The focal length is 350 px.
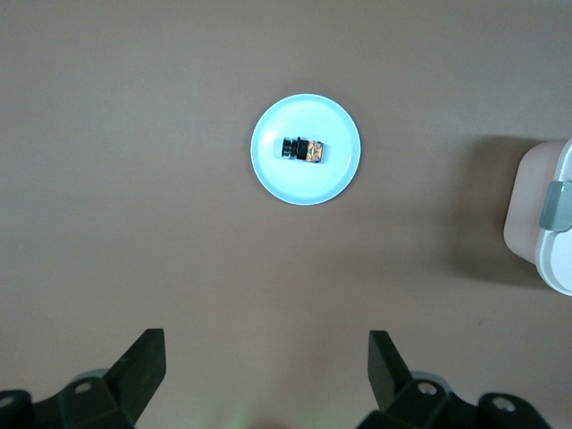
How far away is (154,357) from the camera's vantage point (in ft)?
0.460

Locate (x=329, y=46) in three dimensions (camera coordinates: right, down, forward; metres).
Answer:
(0.068, -0.288, 0.575)

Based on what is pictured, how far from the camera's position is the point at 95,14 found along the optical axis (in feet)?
1.917

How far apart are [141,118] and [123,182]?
0.395 ft

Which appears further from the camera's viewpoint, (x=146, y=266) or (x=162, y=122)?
(x=146, y=266)

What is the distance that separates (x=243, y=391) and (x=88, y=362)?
0.318m

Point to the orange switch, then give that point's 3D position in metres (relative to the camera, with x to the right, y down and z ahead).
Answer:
(303,149), at (0.024, -0.114, 0.578)

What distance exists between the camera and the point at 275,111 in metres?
0.585

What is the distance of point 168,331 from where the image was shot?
2.194 feet

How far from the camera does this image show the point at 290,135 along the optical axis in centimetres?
59.5

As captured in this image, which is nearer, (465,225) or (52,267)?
(465,225)

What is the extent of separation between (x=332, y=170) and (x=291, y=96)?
0.141 metres

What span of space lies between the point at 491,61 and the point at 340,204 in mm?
341

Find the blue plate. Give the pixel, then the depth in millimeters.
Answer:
(268,169), 606 millimeters

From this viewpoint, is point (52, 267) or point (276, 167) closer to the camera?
point (276, 167)

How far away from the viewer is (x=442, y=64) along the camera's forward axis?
1.873 feet

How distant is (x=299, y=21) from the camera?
1.873ft

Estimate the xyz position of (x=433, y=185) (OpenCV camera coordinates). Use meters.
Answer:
(0.253, -0.057, 0.602)

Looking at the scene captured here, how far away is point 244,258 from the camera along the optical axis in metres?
0.639
